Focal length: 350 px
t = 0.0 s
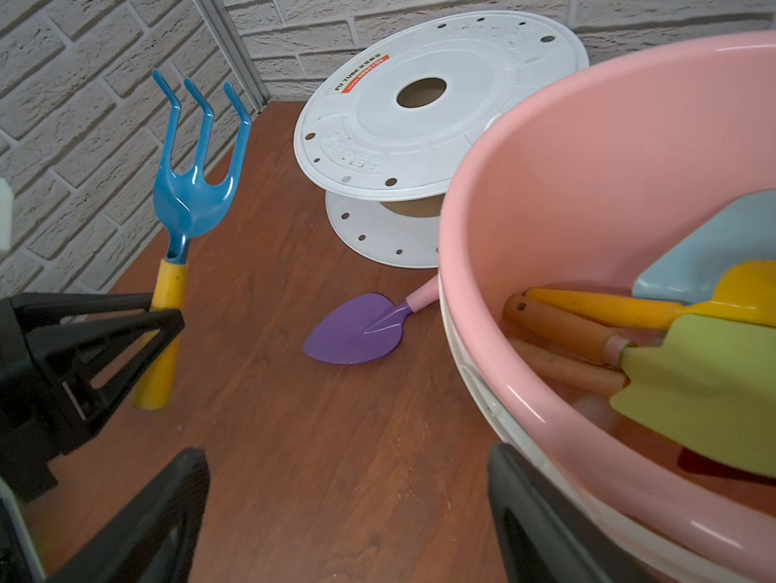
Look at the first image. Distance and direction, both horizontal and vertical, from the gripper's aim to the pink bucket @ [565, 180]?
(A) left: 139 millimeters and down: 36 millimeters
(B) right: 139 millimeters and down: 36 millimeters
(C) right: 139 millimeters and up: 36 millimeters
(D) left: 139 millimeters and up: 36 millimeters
C
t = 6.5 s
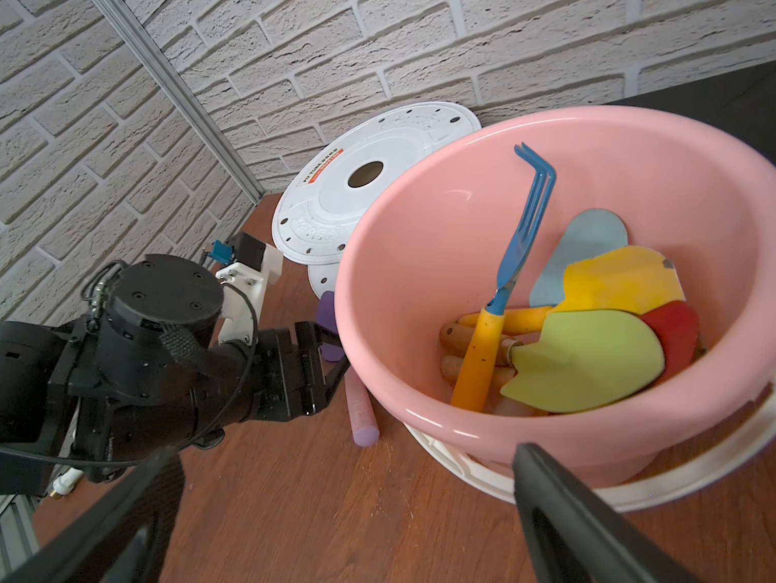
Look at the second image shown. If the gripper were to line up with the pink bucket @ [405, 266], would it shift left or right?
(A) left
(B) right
B
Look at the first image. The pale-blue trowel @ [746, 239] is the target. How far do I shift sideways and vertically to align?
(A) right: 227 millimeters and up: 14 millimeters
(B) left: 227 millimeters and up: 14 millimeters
A
